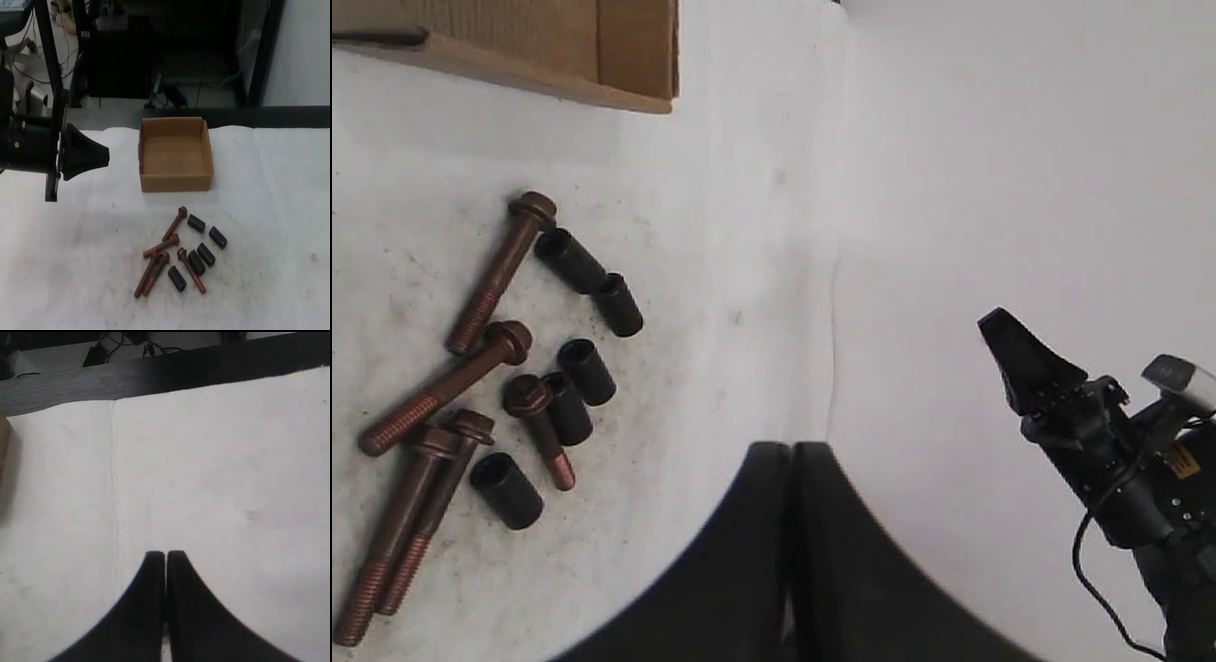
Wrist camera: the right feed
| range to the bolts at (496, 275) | 27.3 cm |
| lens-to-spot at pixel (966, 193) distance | 71.3 cm |
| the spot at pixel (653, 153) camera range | 40.0 cm |
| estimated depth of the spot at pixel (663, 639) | 6.3 cm |
